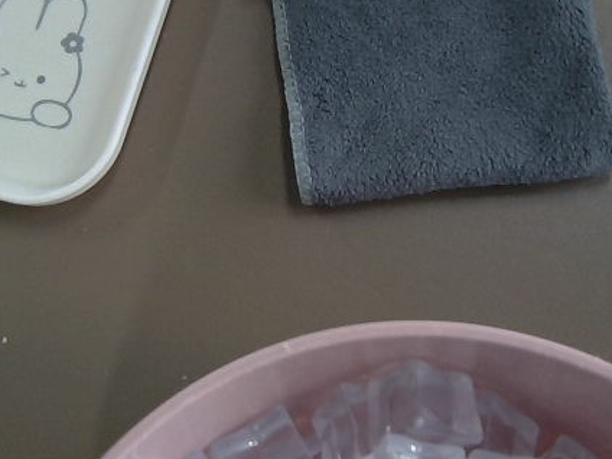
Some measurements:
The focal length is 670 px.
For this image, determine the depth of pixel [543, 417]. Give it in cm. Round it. 18 centimetres
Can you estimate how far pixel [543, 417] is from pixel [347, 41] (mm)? 162 millimetres
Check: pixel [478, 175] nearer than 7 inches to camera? No
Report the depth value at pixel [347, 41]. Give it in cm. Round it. 27 centimetres
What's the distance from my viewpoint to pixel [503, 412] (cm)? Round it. 18 centimetres
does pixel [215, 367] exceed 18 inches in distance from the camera No
